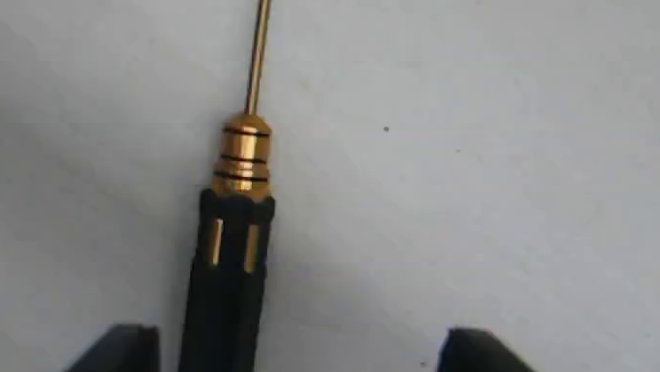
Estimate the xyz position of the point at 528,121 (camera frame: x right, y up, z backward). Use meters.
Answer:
(0.052, 0.017, -0.231)

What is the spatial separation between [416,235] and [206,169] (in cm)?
5.8

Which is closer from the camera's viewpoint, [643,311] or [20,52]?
[20,52]

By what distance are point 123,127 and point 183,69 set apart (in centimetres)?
2.1

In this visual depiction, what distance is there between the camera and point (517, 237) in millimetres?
234

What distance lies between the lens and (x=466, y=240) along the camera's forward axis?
232 millimetres

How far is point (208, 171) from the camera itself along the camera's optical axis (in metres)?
0.220

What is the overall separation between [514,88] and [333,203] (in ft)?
0.185

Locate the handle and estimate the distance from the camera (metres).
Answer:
[226,310], 0.207 metres

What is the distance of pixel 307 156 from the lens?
22.4 cm

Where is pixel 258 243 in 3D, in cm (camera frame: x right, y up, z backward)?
(-1.8, -1.4, -21.0)

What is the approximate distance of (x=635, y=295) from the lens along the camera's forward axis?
9.44 inches

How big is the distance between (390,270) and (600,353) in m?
0.063

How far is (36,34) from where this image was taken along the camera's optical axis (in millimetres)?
212

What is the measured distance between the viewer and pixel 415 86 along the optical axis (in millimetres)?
226

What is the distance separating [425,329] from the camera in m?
0.232
